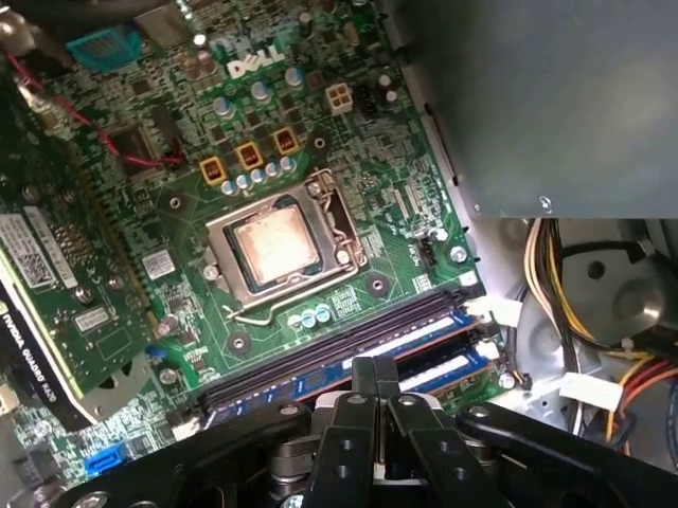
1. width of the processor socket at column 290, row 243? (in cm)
6.8cm
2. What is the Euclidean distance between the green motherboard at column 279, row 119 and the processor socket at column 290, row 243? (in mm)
60mm
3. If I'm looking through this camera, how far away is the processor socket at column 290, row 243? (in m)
0.200m
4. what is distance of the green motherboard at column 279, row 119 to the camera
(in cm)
19.9cm
